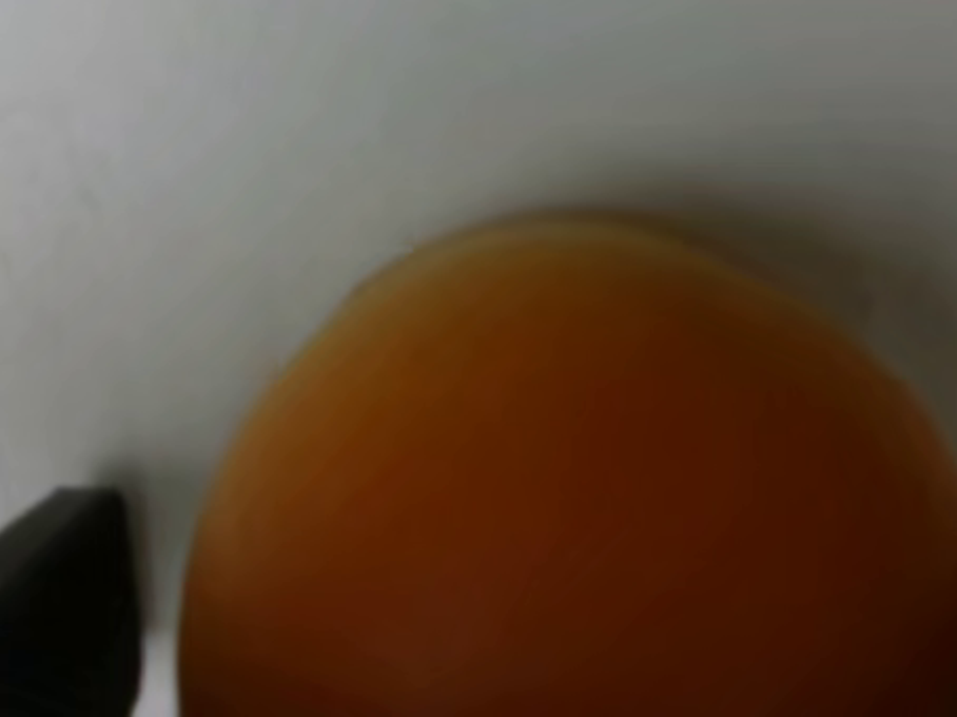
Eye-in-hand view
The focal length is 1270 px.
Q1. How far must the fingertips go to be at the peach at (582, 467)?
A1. 37 mm

